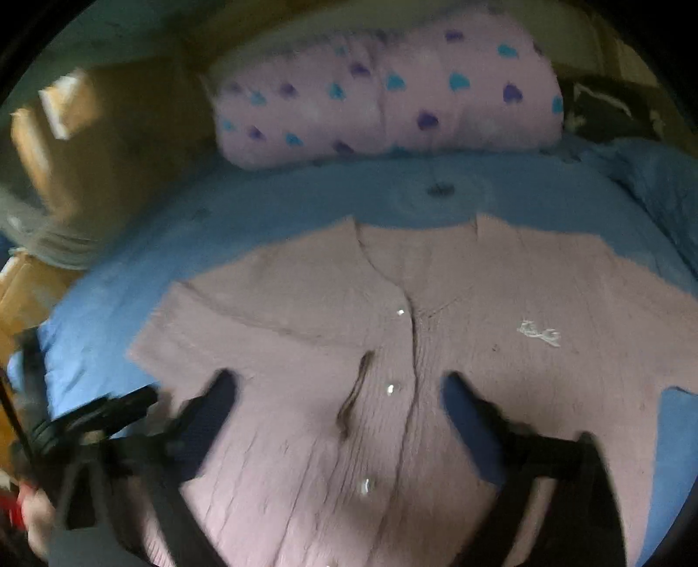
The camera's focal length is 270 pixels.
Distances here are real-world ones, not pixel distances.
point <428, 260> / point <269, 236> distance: 0.260 metres
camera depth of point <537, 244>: 0.226 metres
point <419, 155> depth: 0.494 metres
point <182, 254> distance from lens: 0.481 metres
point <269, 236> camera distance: 0.411 metres
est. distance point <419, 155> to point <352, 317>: 0.449 metres
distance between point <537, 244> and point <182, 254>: 0.595 metres
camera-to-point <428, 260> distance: 0.260 metres
